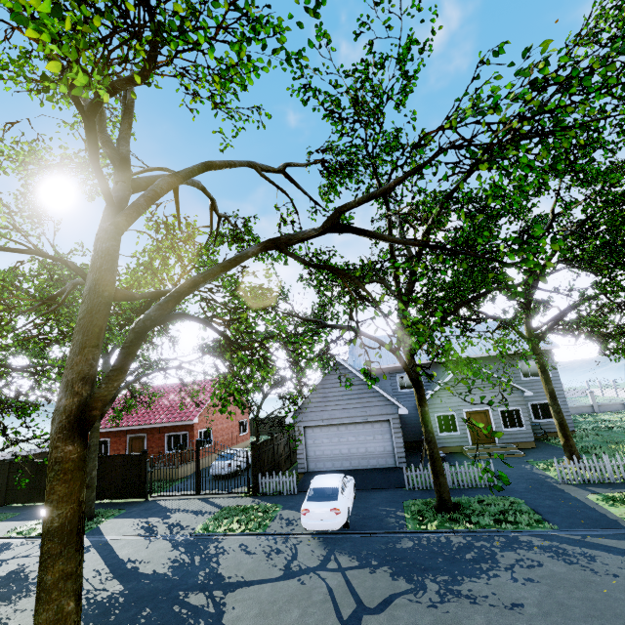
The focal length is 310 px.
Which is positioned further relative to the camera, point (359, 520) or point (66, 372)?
point (359, 520)

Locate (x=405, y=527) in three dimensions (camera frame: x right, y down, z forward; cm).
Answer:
(334, 772, 1120)

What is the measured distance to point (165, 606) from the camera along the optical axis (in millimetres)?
8102

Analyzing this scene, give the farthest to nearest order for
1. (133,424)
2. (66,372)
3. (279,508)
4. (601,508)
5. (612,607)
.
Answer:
(133,424), (279,508), (601,508), (612,607), (66,372)

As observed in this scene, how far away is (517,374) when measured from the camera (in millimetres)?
23516

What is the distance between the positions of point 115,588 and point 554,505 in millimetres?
14992

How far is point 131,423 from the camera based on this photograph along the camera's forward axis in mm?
24344

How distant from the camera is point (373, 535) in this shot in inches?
430

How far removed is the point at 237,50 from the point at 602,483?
19376 mm

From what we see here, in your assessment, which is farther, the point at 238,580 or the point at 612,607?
the point at 238,580

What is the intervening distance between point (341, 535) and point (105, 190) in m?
12.5

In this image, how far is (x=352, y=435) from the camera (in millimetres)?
17734

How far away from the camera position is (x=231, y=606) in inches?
309

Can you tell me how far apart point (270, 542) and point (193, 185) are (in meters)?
12.3

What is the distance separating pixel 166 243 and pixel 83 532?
268 inches

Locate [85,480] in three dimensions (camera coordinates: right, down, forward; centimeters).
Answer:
(-329, 244, 453)

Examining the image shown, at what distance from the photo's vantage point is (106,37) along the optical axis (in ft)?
15.4

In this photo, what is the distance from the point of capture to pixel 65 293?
8.30 metres

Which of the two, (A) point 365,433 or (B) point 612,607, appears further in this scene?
(A) point 365,433

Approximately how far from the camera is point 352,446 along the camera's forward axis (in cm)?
1759

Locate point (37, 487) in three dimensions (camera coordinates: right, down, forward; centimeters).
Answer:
(-1682, 1073, 1912)

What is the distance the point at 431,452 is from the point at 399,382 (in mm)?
13024

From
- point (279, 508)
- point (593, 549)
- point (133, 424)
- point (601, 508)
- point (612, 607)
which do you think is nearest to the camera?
point (612, 607)
